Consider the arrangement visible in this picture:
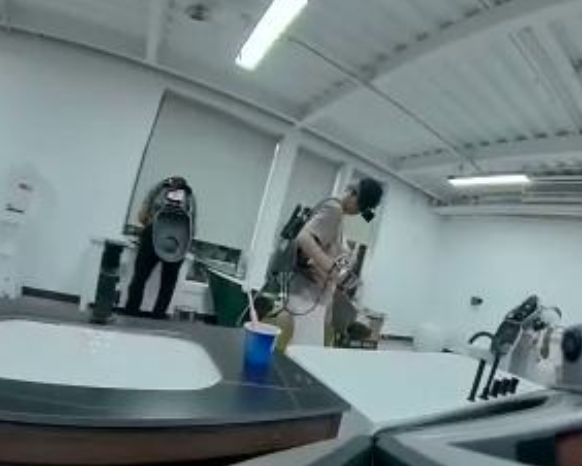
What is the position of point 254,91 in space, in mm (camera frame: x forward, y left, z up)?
(3841, 476, 1729)

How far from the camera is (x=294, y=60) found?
310.7 centimetres

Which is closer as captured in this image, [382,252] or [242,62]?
[242,62]

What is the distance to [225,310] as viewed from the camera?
3.411 metres

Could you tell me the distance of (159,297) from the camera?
3.010 m

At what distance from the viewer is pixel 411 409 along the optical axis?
89.4cm

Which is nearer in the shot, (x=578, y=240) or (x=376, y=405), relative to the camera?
(x=376, y=405)

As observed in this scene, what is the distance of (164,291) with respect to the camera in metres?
3.010

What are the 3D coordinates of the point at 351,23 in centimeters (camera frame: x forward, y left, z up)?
(234.4, -41.5, 171.5)

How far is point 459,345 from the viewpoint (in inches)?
166.90

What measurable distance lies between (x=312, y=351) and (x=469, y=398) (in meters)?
0.766

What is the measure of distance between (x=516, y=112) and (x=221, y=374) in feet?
11.060

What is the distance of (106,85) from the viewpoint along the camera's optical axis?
3.314m

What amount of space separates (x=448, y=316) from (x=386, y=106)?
3422 millimetres

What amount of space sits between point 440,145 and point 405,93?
3.724 ft

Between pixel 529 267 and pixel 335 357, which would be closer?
pixel 335 357

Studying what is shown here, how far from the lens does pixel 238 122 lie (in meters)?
4.140

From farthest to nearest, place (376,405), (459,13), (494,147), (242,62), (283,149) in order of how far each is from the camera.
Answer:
1. (283,149)
2. (494,147)
3. (242,62)
4. (459,13)
5. (376,405)

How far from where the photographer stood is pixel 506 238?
4.015 metres

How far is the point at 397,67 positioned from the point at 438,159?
1.949m

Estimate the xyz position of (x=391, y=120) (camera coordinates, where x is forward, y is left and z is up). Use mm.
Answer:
(3666, -1167, 1410)

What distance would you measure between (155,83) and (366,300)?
4071mm

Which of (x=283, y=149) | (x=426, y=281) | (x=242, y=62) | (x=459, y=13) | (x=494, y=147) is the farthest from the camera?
(x=426, y=281)
